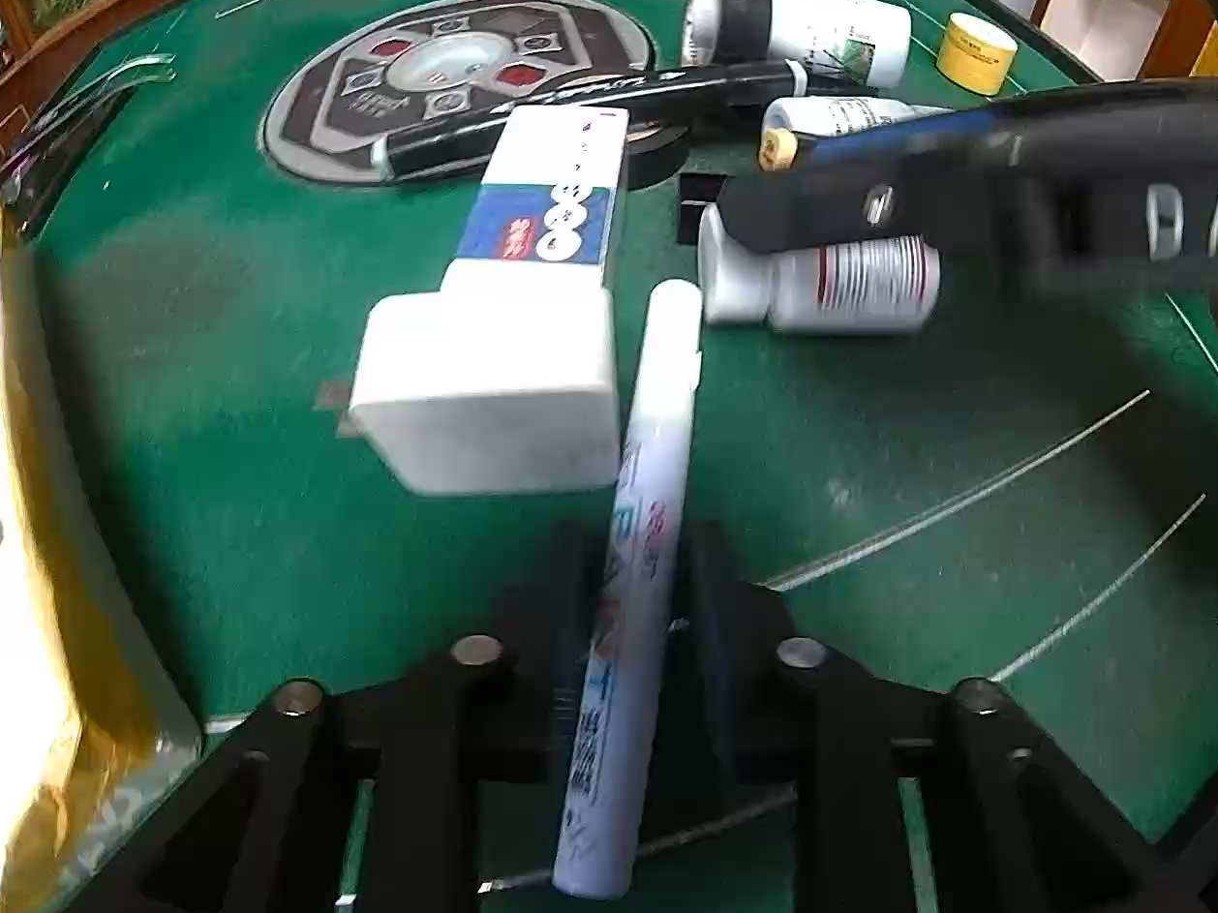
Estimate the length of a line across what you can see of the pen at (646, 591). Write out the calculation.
Physical span: about 1.3 cm
Edges: (604, 585), (671, 595)
Apparent span = sqrt((671 - 604)^2 + (595 - 585)^2) = 68 px
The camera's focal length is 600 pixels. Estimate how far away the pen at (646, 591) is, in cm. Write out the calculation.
Depth = focal length * physical span / apparent span = 600 * 1.3 / 68 = 11.5 cm
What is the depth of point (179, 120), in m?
0.243
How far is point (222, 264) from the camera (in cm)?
17.8
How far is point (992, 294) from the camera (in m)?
0.174
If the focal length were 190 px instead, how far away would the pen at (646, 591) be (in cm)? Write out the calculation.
Depth = focal length * physical span / apparent span = 190 * 1.3 / 68 = 3.6 cm
